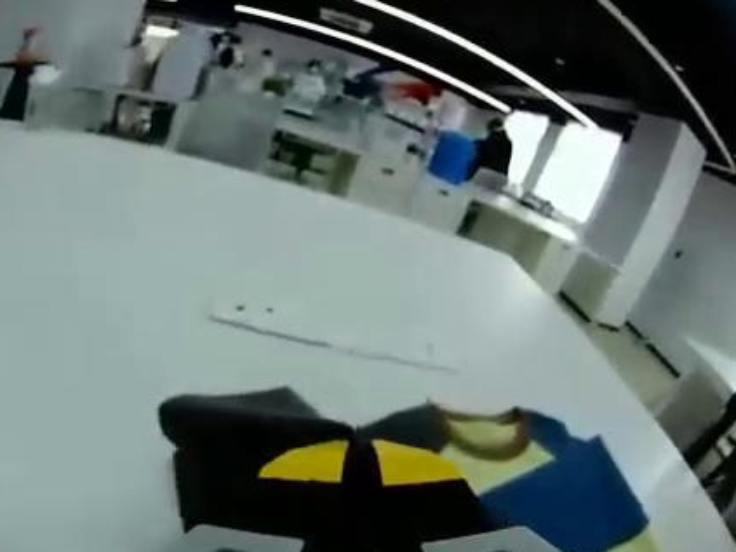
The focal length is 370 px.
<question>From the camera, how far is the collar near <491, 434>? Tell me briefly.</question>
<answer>About 0.334 metres.</answer>
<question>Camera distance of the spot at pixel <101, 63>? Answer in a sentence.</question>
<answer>I'd estimate 1.601 metres.</answer>
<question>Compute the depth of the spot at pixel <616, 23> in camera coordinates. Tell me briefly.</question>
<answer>2.336 metres, roughly.</answer>
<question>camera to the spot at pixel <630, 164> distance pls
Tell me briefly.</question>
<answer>Around 3.575 metres.</answer>
